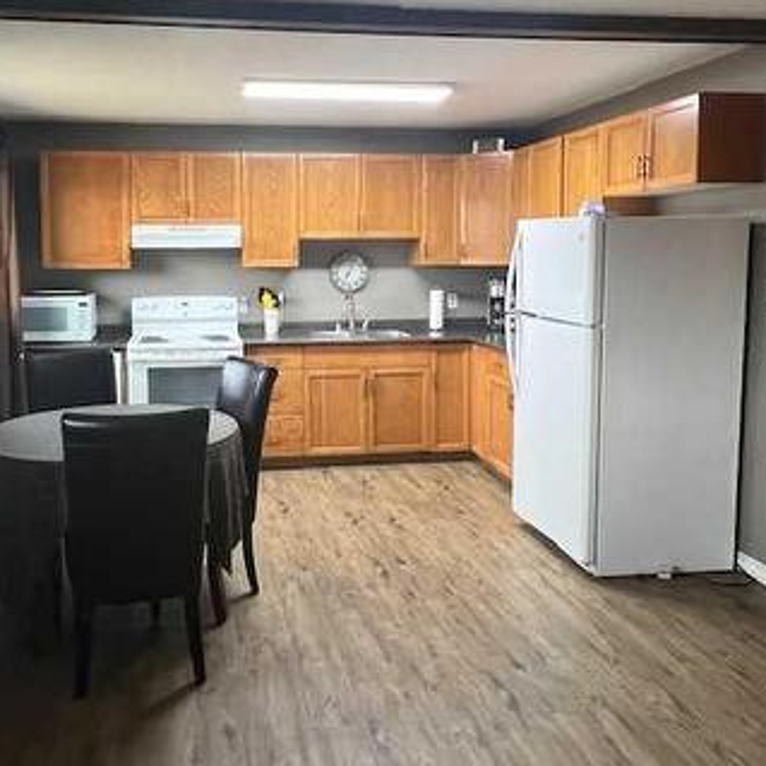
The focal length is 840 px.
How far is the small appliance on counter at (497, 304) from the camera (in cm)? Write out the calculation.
Edge pixels: (496, 276), (495, 331)
Real size ~ 40.2 cm
Apparent size = sqrt((496 - 495)**2 + (331 - 276)**2) = 55 px
Distance = focal length * real size / apparent size = 840 * 40.2 / 55 = 614.0 cm
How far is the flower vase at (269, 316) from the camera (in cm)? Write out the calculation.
Edge pixels: (269, 287), (269, 340)
Real size ~ 37.2 cm
Apparent size = 340 - 287 = 53 px
Distance = focal length * real size / apparent size = 840 * 37.2 / 53 = 589.6 cm
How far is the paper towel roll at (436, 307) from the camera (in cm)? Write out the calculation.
Edge pixels: (437, 288), (436, 332)
Real size ~ 32.0 cm
Apparent size = sqrt((437 - 436)**2 + (332 - 288)**2) = 44 px
Distance = focal length * real size / apparent size = 840 * 32.0 / 44 = 610.9 cm
